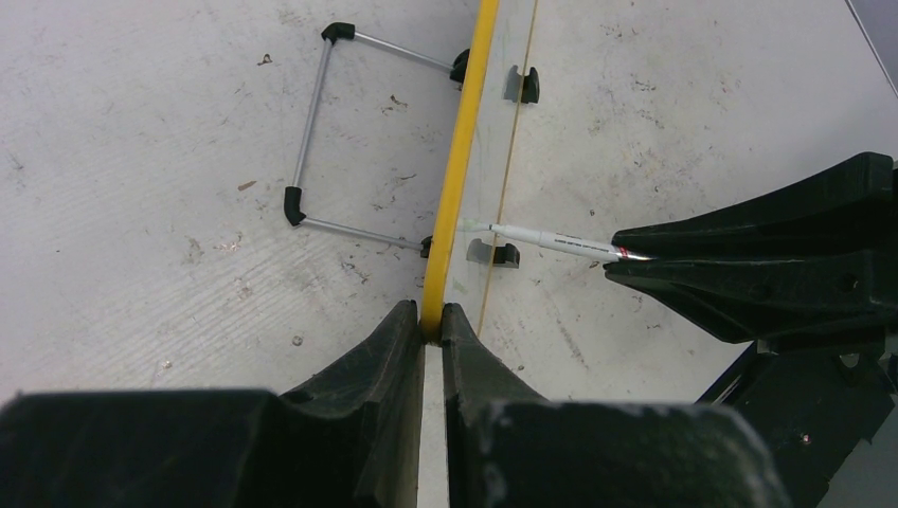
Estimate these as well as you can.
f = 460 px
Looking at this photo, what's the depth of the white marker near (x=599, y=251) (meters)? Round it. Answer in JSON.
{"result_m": 0.26}
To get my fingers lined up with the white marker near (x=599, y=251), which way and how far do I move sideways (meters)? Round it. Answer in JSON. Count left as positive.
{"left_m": -0.09}
